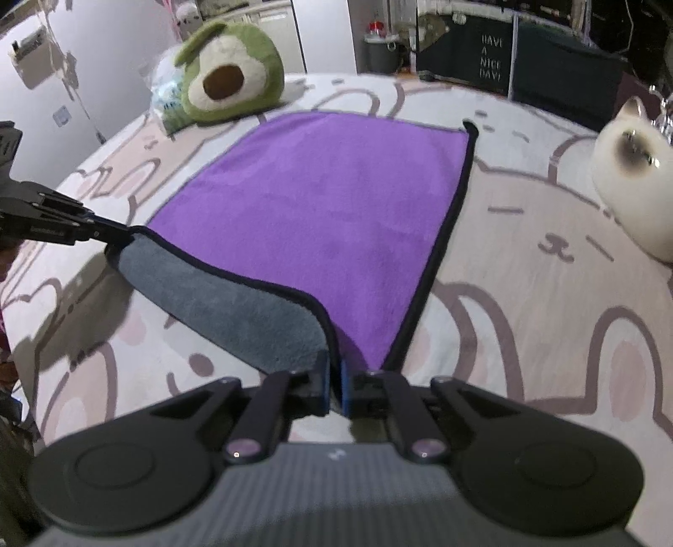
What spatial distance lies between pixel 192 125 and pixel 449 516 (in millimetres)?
605

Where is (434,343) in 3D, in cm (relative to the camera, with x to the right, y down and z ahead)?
(6.2, 3.6, 19.0)

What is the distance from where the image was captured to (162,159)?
0.404 meters

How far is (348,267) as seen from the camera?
8.95 inches

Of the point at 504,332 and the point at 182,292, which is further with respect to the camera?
the point at 182,292

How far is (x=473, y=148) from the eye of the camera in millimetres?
305

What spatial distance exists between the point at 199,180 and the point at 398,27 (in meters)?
2.326

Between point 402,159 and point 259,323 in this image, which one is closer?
point 259,323

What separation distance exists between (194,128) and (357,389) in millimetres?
531

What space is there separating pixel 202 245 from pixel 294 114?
0.262 meters

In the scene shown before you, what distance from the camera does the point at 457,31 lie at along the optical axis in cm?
130.3

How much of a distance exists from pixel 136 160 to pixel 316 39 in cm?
198.6

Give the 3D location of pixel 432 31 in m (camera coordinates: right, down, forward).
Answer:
(0.595, -1.579, 1.388)

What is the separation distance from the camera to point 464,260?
222mm

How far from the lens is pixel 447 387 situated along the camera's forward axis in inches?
3.25

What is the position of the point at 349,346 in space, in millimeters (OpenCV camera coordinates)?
(8, 37, 192)

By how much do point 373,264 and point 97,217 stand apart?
0.266 m

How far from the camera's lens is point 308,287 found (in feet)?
0.727

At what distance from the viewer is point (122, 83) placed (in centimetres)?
71.8

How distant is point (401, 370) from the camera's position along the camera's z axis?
7.19 inches

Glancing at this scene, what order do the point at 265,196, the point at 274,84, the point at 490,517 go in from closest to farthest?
the point at 490,517 < the point at 265,196 < the point at 274,84

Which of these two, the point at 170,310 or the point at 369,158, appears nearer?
the point at 170,310

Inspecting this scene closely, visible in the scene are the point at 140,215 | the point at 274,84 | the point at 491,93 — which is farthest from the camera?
the point at 491,93
